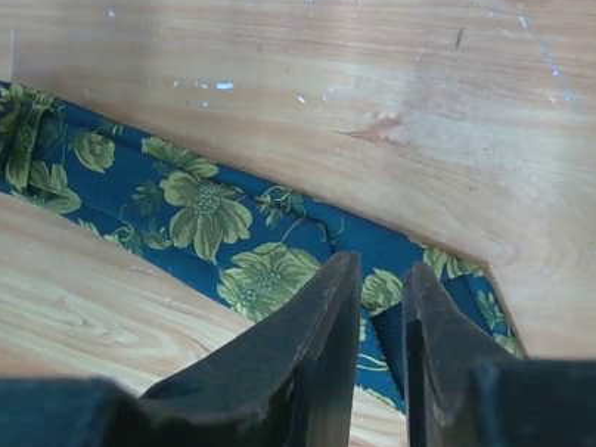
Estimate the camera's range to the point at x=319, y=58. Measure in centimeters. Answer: Approx. 25.2 centimeters
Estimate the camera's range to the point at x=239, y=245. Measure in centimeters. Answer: Approx. 26.8 centimeters
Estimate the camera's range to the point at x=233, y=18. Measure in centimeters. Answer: Approx. 26.9 centimeters
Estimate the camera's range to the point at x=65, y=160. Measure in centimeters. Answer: Approx. 31.0 centimeters
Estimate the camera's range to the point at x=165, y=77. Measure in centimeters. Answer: Approx. 29.3 centimeters
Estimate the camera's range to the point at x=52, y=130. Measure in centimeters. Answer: Approx. 31.3 centimeters
